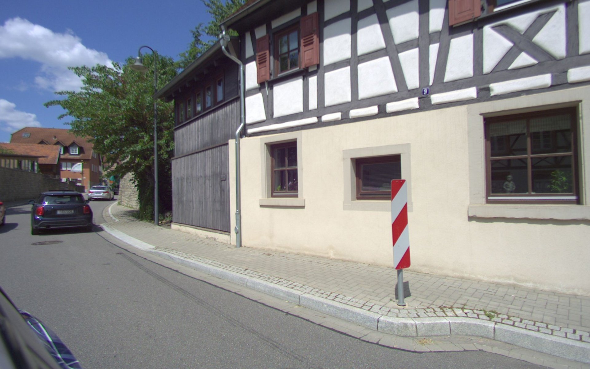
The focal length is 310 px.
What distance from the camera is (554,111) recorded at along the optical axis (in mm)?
3889

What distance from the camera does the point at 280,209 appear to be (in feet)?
21.4

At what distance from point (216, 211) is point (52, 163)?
4459 centimetres

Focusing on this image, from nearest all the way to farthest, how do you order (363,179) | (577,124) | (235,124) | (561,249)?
(561,249)
(577,124)
(363,179)
(235,124)

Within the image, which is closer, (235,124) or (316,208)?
(316,208)

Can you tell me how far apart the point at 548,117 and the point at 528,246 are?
163 centimetres

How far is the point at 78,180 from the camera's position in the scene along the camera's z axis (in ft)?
180

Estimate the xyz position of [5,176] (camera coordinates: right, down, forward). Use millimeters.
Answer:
(-22778, -582, 24512)

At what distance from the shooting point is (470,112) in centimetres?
427

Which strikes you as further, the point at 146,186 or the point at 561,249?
the point at 146,186

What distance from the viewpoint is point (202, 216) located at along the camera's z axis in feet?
29.2

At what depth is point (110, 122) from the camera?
39.4 feet

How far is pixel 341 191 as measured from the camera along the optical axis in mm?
5533

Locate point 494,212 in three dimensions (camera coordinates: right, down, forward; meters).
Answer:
(2.69, 0.37, 4.04)

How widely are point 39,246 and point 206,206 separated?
493 cm

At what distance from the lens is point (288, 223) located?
635cm

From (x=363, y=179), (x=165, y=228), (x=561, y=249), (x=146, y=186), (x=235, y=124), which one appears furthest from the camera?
(x=146, y=186)

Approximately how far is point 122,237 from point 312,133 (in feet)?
25.0

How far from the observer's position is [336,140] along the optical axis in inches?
222

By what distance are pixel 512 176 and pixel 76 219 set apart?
11.7m

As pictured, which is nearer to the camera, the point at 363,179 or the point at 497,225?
the point at 497,225

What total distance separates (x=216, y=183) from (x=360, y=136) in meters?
4.37

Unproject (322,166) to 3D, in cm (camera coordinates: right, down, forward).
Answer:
(61, -31, 579)
